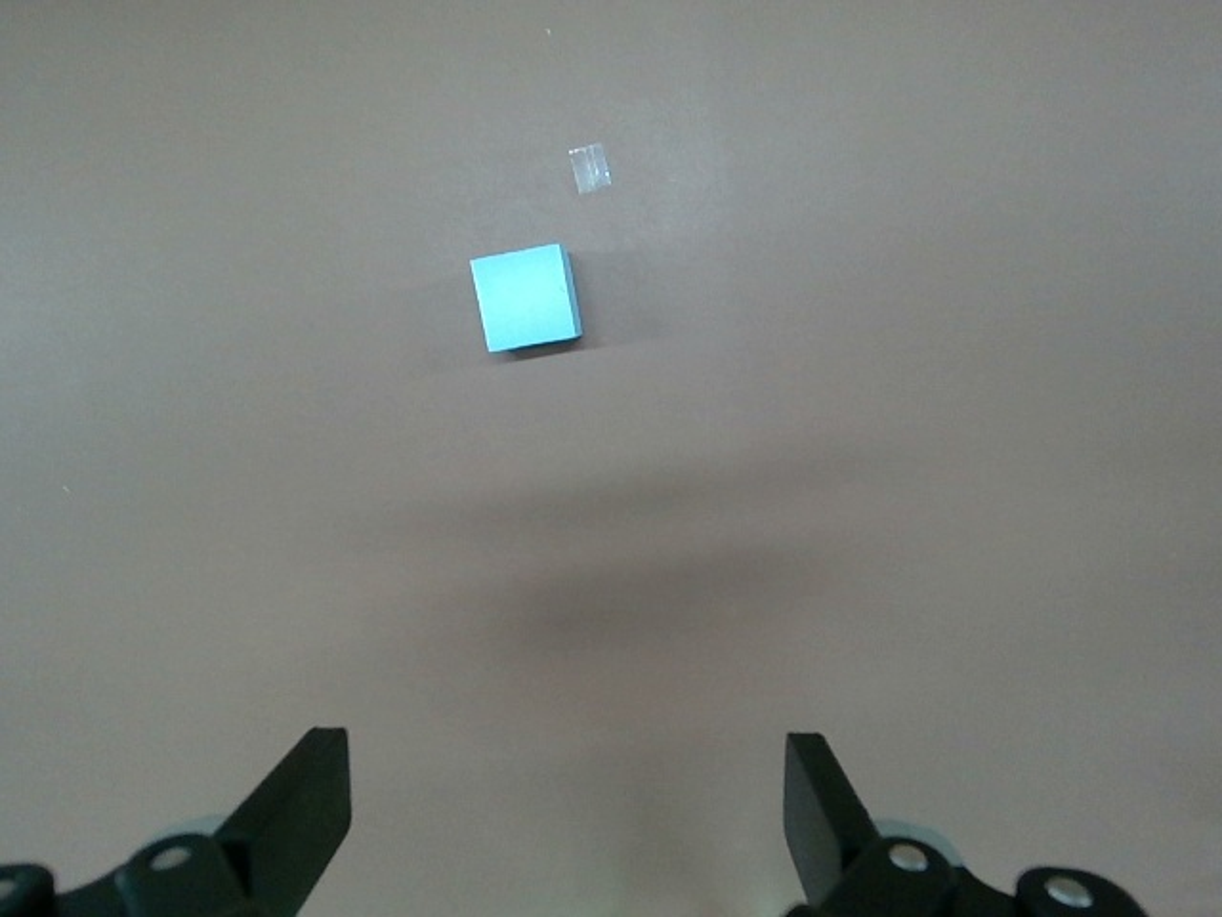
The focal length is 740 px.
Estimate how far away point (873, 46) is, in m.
0.499
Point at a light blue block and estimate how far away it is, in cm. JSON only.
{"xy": [524, 287], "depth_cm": 49.9}
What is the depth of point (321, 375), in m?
0.558
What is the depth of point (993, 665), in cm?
59.8
